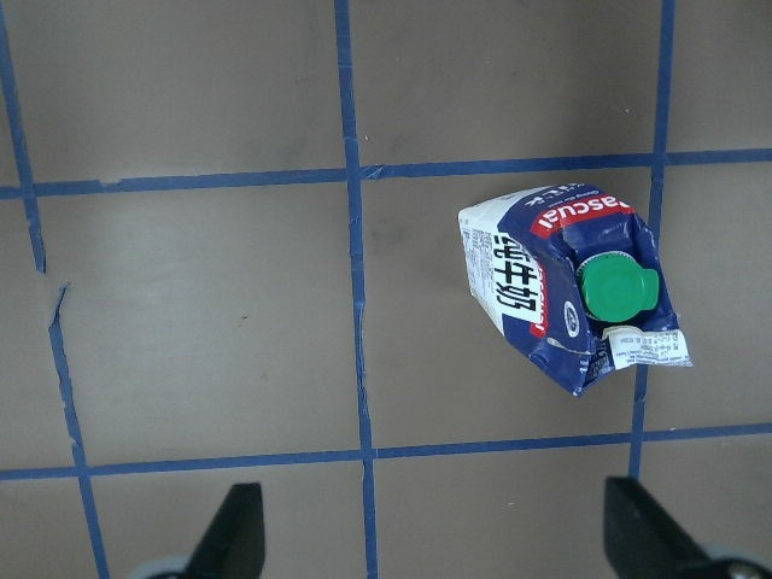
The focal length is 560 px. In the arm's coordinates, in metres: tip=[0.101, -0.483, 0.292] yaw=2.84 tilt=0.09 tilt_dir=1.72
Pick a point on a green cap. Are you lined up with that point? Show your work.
Green cap: at (618, 288)
Going straight down, the gripper lands at: (390, 293)
Offset right in the picture ≈ 0.098 m
Offset up in the picture ≈ 0.037 m
Picture right, in the arm's axes = (cos(yaw), sin(yaw)) = (cos(2.84), sin(2.84)) = (-0.955, 0.297)
Picture up, in the arm's axes = (-sin(yaw), cos(yaw)) = (-0.297, -0.955)
Move = offset right × picture right + offset up × picture up = 0.098 × (-0.955, 0.297) + 0.037 × (-0.297, -0.955) = (-0.105, -0.006) m
Goal = tip + move = (0.101, -0.483) + (-0.105, -0.006) = (-0.004, -0.489) m
Distance to move = √((-0.105)² + (-0.006)²) = 0.105 m
Lined up (within 0.02 m)? 0.105 ≥ 0.02, so no
